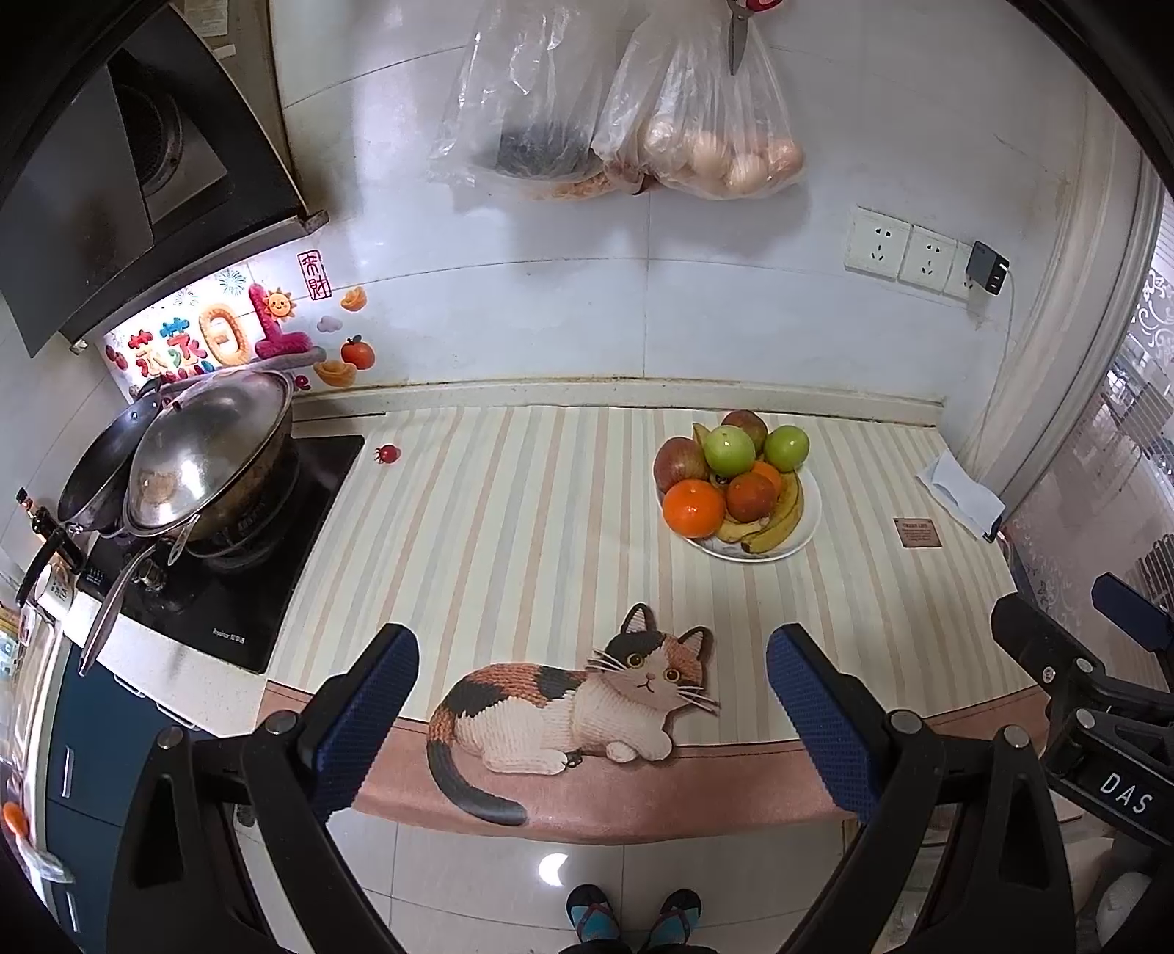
Quick check: is the orange near (695, 505) less than 3 cm wide? (Y/N)
N
camera fixed. does the white plate near (813, 505) move left or right to get centred horizontally?
left
To bring the small brown card to the green apple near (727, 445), should the robot move it toward the left or the right side of the image?
left
For a robot that picked up the orange near (695, 505), which way would it carry it to reach the small brown card, left or right in the frame?
right
